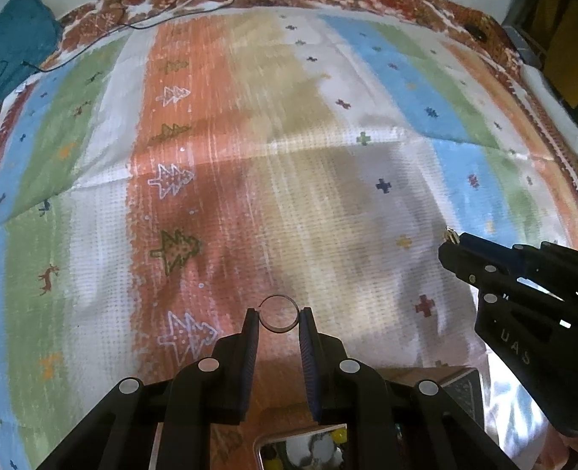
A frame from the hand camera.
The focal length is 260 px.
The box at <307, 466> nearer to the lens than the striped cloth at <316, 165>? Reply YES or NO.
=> YES
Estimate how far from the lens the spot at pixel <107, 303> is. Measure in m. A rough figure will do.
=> Roughly 0.16 meters
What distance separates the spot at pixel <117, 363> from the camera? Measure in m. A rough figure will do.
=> Roughly 0.14 meters
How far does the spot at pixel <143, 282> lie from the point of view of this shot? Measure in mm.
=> Roughly 175 millimeters
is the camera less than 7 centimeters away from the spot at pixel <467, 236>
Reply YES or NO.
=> NO
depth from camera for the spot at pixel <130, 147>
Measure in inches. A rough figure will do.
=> Roughly 9 inches
